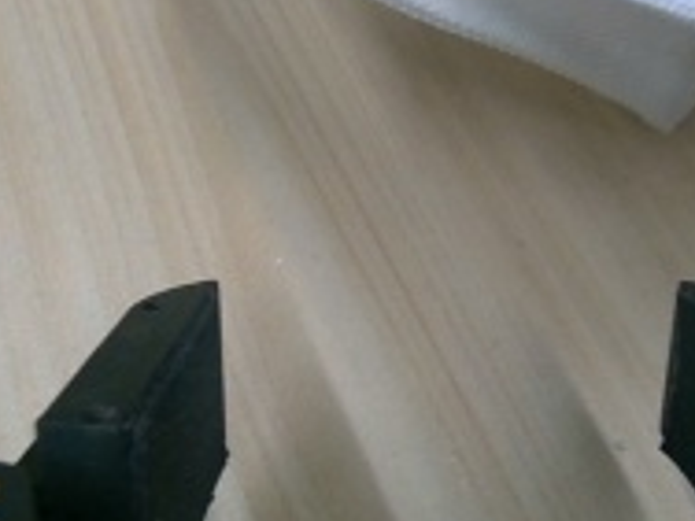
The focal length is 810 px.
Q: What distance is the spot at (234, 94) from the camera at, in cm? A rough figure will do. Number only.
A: 15
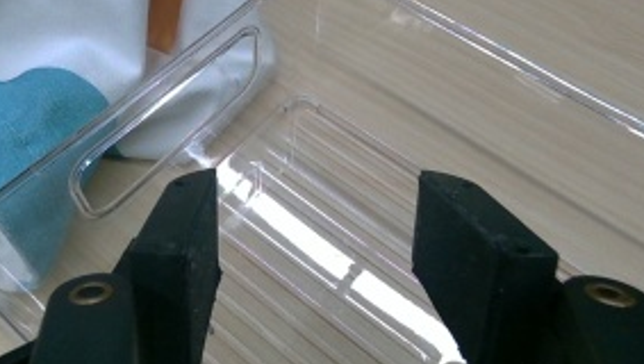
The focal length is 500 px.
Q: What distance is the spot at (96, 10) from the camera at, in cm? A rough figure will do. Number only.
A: 18
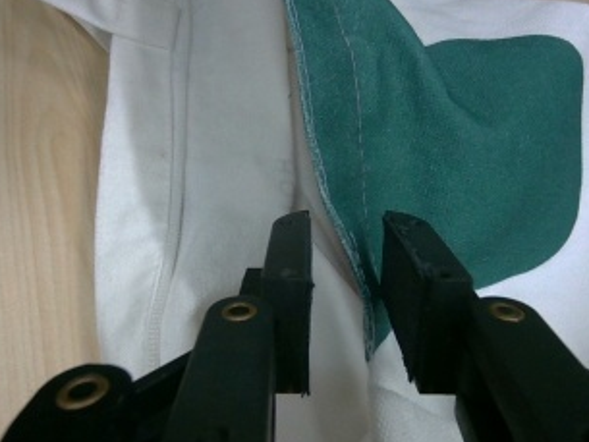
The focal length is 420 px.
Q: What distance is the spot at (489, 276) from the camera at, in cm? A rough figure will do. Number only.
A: 13
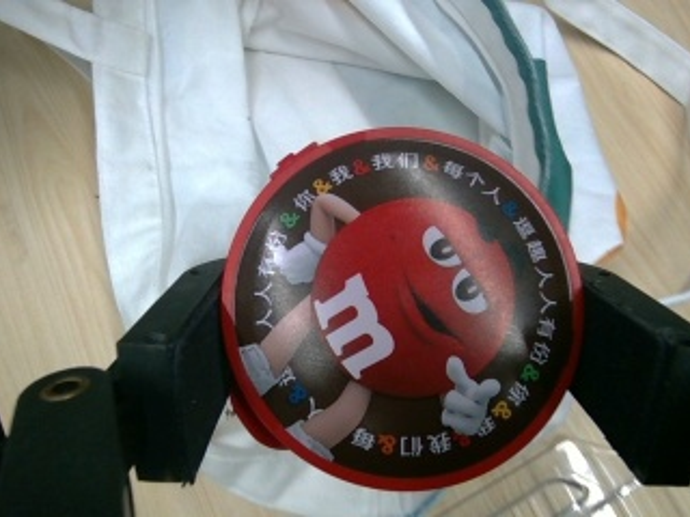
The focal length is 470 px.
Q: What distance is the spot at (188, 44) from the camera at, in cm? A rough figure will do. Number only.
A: 27
